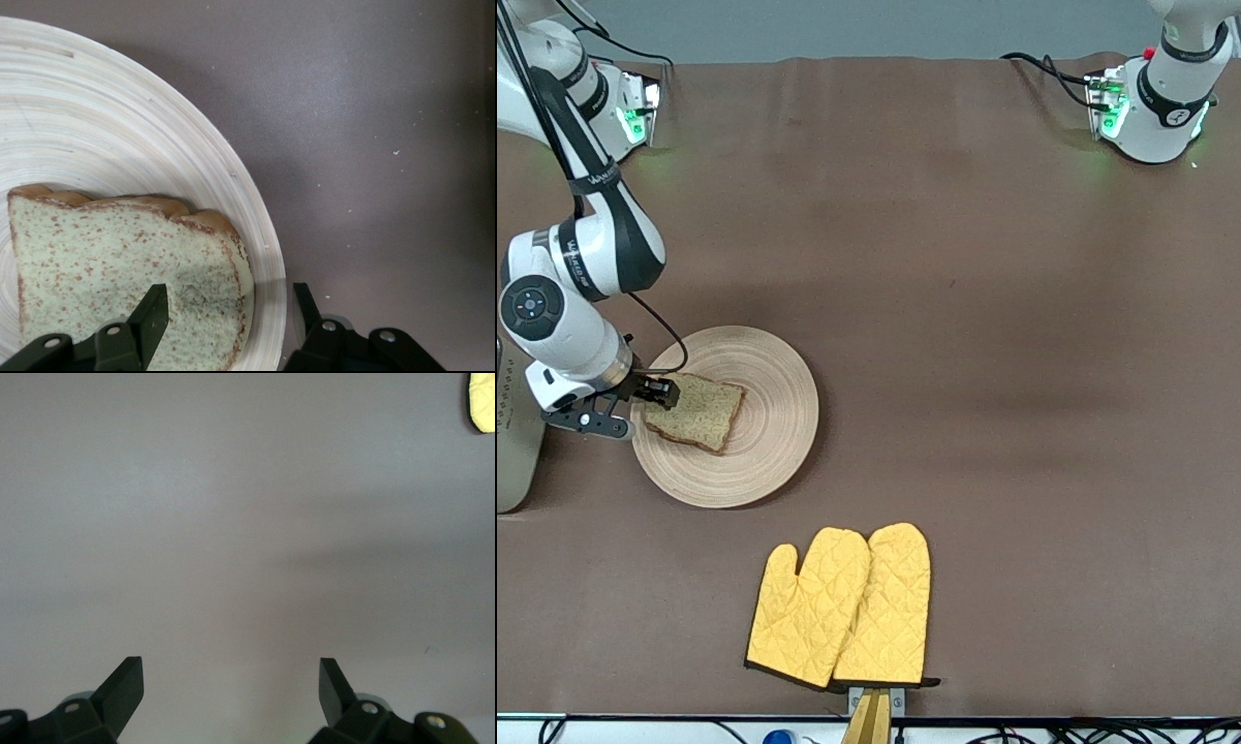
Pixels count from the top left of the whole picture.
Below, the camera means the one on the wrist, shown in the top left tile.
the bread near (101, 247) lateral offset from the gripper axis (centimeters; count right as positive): -7.2
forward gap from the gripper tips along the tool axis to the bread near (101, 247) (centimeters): 0.6
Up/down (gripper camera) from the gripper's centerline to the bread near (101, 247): up
